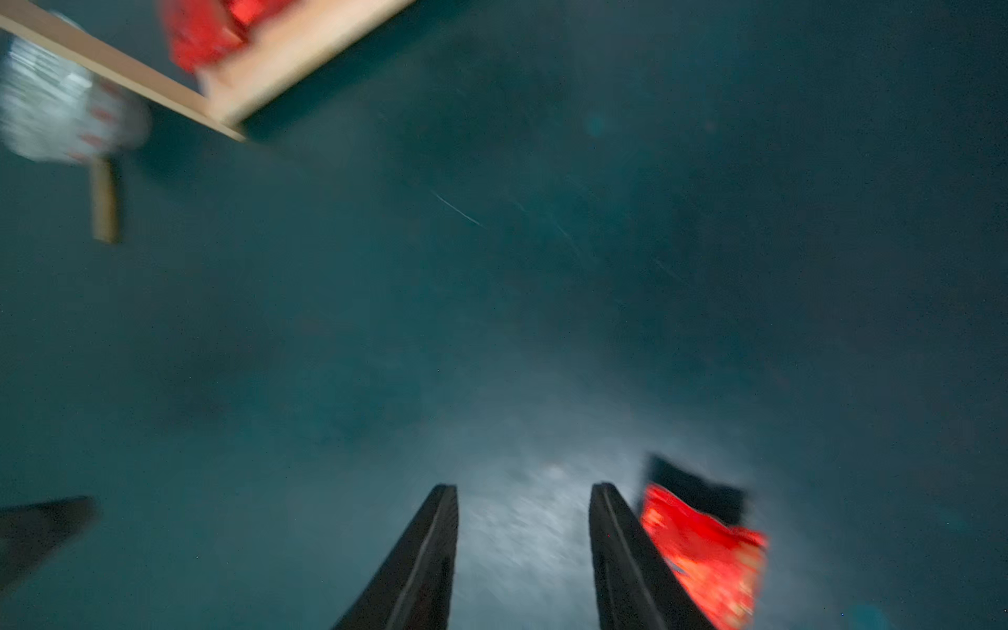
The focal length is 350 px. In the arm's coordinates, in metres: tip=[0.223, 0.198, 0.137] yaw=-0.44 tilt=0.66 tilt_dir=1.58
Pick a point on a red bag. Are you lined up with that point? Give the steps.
Red bag: at (704, 549)
Going straight down, the gripper lands at: (581, 422)
Offset right in the image ≈ 0.061 m
Offset up in the image ≈ -0.049 m
Image right, in the arm's axes = (cos(yaw), sin(yaw)) = (cos(-0.44), sin(-0.44)) = (0.905, -0.426)
Image up, in the arm's axes = (-sin(yaw), cos(yaw)) = (0.426, 0.905)
Move = offset right · image right + offset up · image up = 0.061 · (0.905, -0.426) + (-0.049) · (0.426, 0.905) = (0.034, -0.070) m
Target = tip + move = (0.223, 0.198) + (0.034, -0.070) = (0.257, 0.128) m
Distance to move = √(0.034² + (-0.070)²) = 0.078 m
Lined up (within 0.02 m)? 0.078 ≥ 0.02, so no
